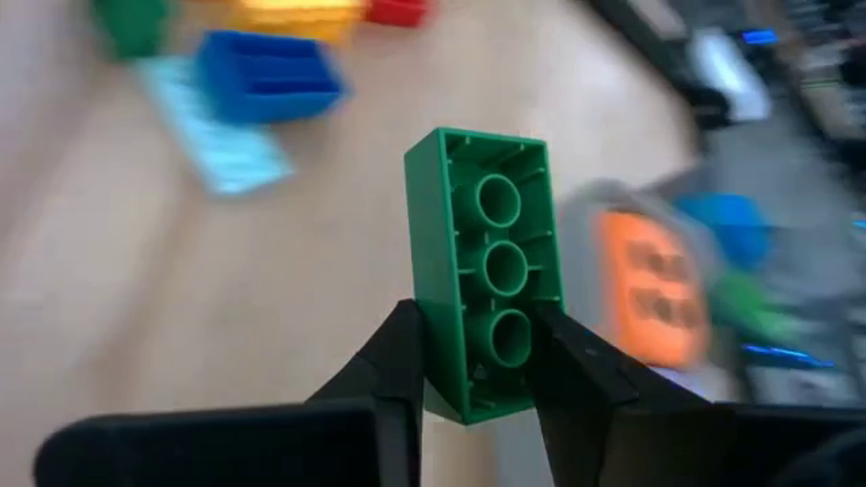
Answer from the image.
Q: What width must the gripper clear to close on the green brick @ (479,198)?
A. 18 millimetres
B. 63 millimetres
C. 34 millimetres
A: C. 34 millimetres
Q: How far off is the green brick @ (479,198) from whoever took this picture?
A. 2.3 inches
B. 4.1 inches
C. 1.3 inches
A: B. 4.1 inches
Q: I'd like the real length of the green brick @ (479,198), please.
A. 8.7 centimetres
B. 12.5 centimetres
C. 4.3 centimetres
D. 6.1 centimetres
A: D. 6.1 centimetres
